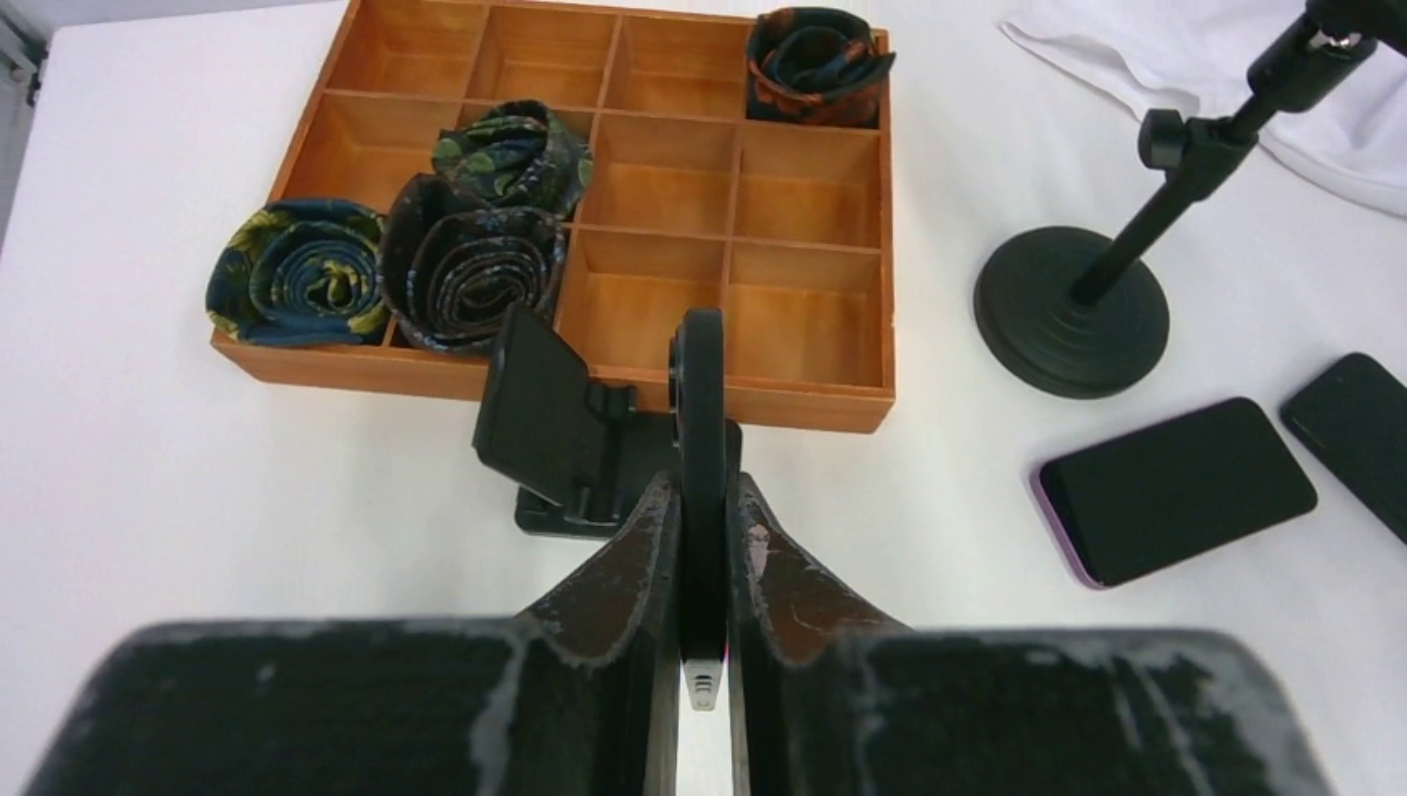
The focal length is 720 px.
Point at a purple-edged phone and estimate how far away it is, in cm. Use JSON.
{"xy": [1180, 488], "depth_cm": 38.0}
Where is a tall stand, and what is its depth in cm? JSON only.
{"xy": [1069, 305], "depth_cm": 41.1}
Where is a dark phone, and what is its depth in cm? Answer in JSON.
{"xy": [1363, 435], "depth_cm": 39.4}
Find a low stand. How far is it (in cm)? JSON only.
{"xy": [538, 407], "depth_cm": 29.2}
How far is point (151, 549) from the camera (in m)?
0.363
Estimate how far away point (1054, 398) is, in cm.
40.8
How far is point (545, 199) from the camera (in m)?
0.381
